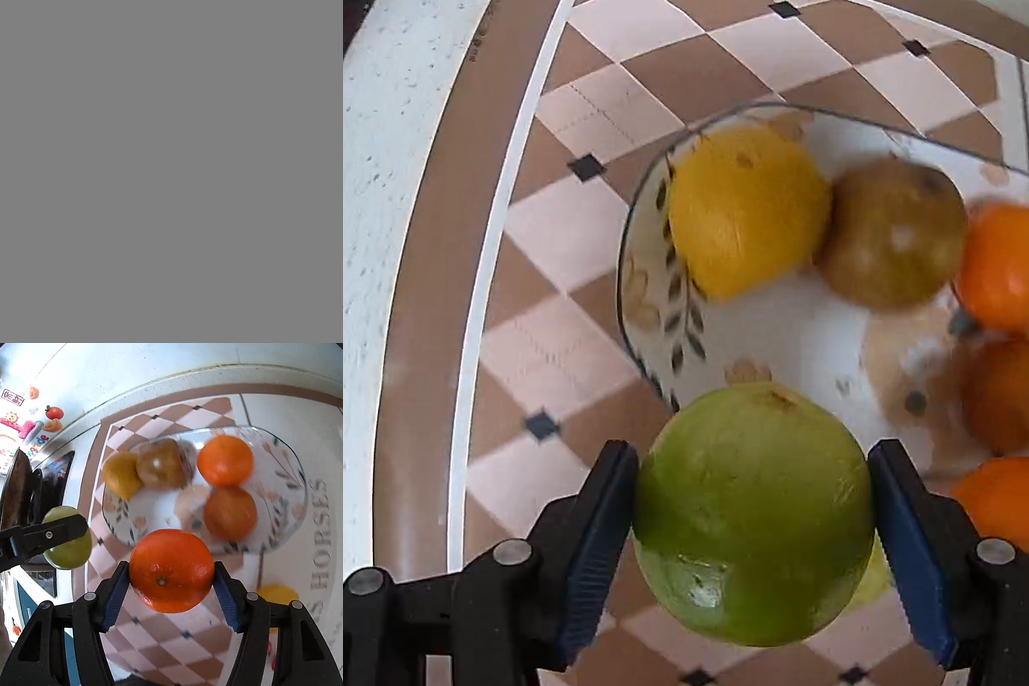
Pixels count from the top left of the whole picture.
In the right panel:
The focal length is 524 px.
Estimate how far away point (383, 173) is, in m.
0.208
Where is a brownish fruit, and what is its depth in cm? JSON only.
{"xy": [892, 231], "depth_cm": 18.4}
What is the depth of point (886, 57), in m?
0.270
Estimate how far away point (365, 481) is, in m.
0.190
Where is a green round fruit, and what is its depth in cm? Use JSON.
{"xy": [755, 536], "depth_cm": 8.9}
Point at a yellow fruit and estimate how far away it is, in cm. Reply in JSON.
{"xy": [746, 212], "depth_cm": 17.4}
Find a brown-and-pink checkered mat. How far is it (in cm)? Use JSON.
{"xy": [607, 91], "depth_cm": 23.5}
